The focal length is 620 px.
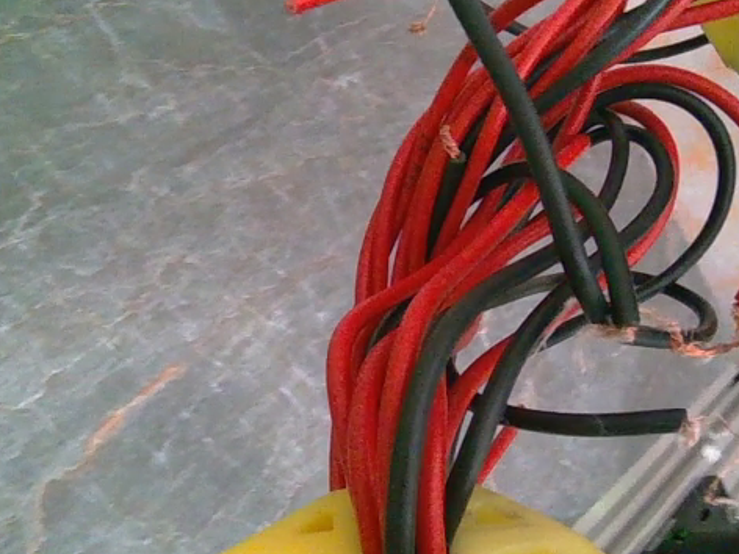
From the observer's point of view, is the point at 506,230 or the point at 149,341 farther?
the point at 149,341

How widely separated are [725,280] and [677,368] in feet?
0.633

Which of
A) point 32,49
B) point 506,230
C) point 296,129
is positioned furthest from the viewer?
point 296,129

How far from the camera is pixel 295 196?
1.175ft

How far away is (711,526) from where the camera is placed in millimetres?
455

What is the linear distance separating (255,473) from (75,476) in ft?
0.253

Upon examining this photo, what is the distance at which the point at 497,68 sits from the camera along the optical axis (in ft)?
0.259

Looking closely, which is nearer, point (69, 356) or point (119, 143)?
point (69, 356)

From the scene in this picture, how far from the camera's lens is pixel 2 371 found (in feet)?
0.821

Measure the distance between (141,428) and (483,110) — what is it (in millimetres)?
228

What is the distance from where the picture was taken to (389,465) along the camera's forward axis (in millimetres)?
69

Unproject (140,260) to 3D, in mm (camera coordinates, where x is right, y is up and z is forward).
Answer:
(-107, 7, 296)

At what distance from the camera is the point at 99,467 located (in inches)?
10.11

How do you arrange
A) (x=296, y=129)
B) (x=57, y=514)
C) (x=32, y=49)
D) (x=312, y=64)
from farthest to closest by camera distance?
1. (x=312, y=64)
2. (x=296, y=129)
3. (x=32, y=49)
4. (x=57, y=514)

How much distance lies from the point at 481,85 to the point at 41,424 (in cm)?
23.2

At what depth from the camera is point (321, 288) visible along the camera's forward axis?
1.138 ft

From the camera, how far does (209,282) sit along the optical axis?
0.311 meters

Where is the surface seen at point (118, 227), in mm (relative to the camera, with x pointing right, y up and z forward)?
(-117, 23, 296)

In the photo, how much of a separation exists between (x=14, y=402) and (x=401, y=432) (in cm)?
23.2

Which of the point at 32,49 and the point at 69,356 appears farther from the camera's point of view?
the point at 32,49

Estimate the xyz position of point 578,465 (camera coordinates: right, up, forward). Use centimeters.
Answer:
(14.5, -13.1, 41.3)

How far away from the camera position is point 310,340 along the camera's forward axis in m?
0.332

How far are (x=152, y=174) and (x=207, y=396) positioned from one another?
4.49 inches
